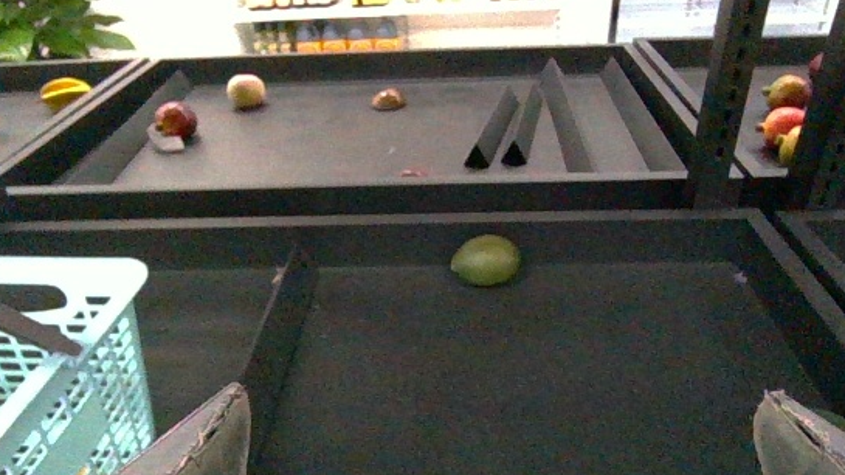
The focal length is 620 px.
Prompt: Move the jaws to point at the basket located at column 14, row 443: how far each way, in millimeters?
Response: 277 millimetres left, 208 millimetres down

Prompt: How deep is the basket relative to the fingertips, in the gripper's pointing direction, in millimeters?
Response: Approx. 195 millimetres

